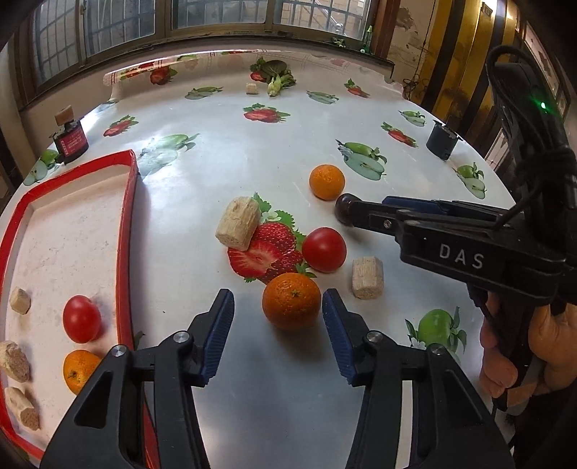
(1) Is point (268, 410) at less than 3.2 inches from the camera? (yes/no)
Solution: No
(2) Depth to point (296, 329), please. I need it in inches. Just the number.
Solution: 4.9
(3) Tell me the distance from the camera to point (349, 291). I need it in inches. Just the number.
Solution: 6.2
(4) point (254, 267) further from lens than point (228, 300)
(yes/no)
Solution: Yes
